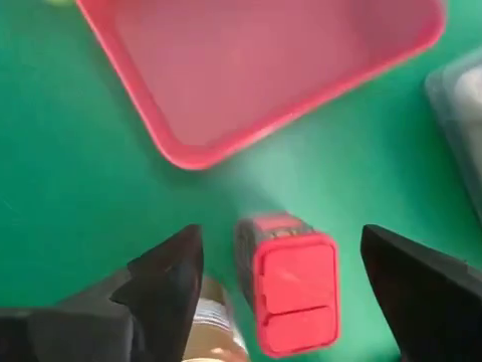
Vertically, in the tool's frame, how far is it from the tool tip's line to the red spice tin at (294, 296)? 4.3 cm down
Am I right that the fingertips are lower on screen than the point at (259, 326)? no
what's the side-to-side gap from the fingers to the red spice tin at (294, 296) 0.6 cm to the right
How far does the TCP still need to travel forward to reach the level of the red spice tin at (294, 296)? 2.4 cm
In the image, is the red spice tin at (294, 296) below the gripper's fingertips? yes
